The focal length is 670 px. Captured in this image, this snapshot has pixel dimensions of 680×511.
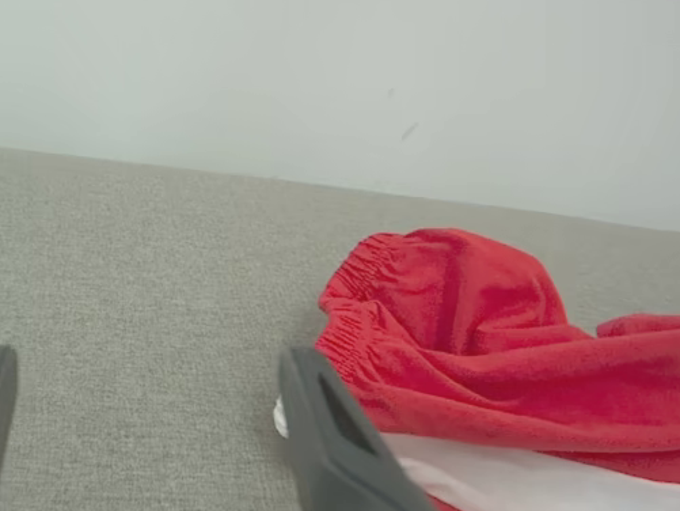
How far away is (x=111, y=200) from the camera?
1.223ft

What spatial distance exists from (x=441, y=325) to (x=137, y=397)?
12.7cm

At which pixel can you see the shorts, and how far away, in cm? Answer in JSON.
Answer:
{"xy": [631, 427], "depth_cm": 26.5}

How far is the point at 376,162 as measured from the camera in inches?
26.96

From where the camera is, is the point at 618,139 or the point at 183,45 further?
the point at 618,139

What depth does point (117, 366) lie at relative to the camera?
0.833ft

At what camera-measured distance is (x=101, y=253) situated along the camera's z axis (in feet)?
1.040

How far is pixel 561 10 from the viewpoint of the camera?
2.173 ft

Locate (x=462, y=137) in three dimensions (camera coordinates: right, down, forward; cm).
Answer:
(10.9, -11.1, 70.0)

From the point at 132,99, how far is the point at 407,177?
0.927ft

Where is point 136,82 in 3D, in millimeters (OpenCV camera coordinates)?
(-174, -153, 568)

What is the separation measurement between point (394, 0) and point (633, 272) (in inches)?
11.34

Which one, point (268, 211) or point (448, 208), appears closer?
point (268, 211)

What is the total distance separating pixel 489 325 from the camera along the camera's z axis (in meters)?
0.290

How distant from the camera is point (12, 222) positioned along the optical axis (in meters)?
0.318

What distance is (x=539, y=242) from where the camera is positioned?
1.639 ft

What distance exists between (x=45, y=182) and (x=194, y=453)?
8.55 inches
